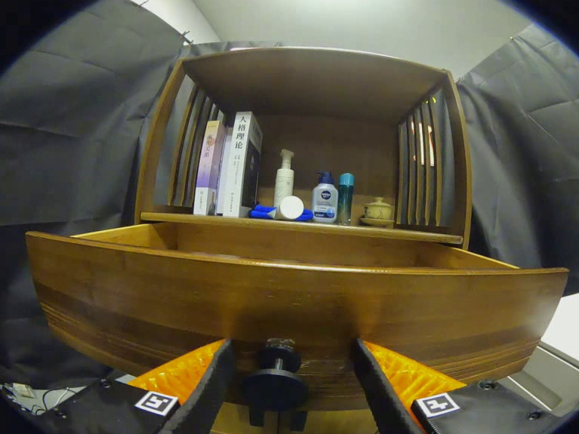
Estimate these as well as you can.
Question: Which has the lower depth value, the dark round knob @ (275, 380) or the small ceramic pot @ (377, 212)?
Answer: I'd say the dark round knob.

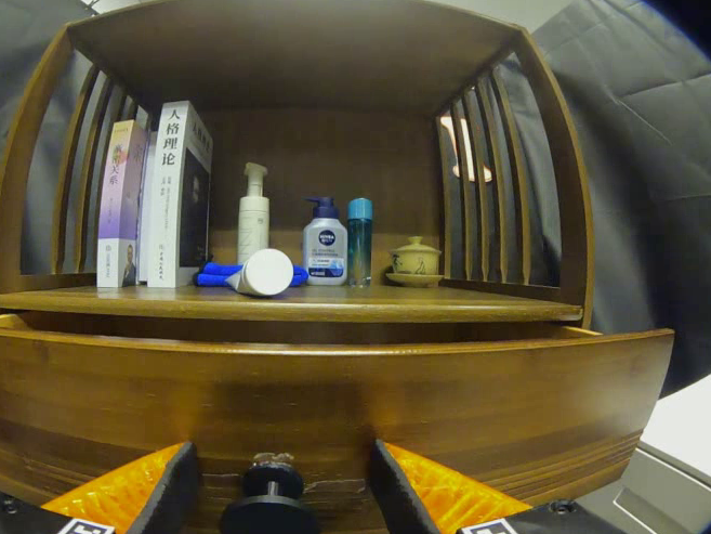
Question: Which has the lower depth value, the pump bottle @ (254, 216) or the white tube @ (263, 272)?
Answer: I'd say the white tube.

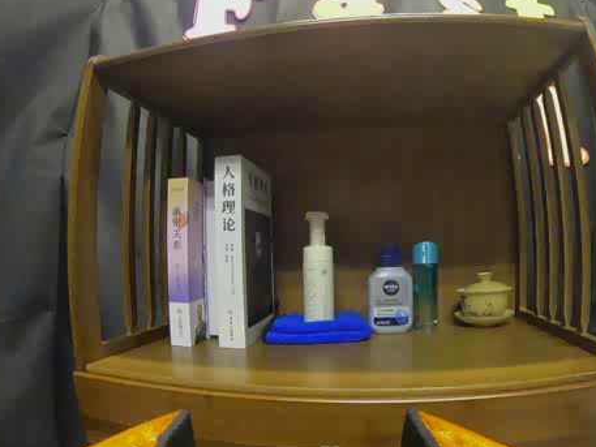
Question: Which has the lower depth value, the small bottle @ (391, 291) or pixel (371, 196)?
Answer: I'd say the small bottle @ (391, 291).

